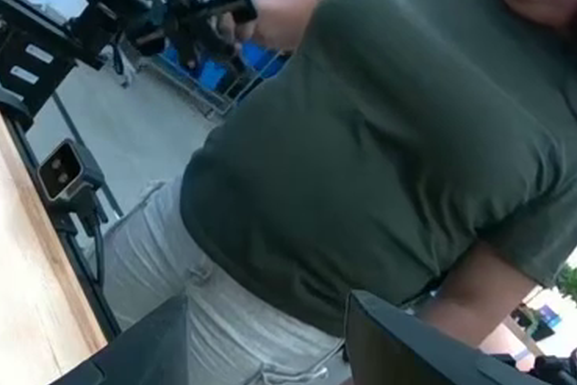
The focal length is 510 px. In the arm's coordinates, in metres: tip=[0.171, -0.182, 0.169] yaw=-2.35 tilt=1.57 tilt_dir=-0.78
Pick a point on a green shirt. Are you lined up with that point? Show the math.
Green shirt: at (427, 138)
Going straight down, the gripper lands: below the image
Error right in the image ≈ 0.158 m
Error up in the image ≈ 0.387 m
Image right, in the arm's axes = (cos(yaw), sin(yaw)) = (cos(-2.35), sin(-2.35)) = (-0.703, -0.711)
Image up, in the arm's axes = (-sin(yaw), cos(yaw)) = (0.711, -0.703)
Move = error right × image right + error up × image up = 0.158 × (-0.703, -0.711) + 0.387 × (0.711, -0.703) = (0.164, -0.384) m
Target = tip + move = (0.171, -0.182) + (0.164, -0.384) = (0.335, -0.566) m
Length of the move = √(0.164² + (-0.384)²) = 0.418 m
Lined up (within 0.02 m)? 0.418 ≥ 0.02, so no
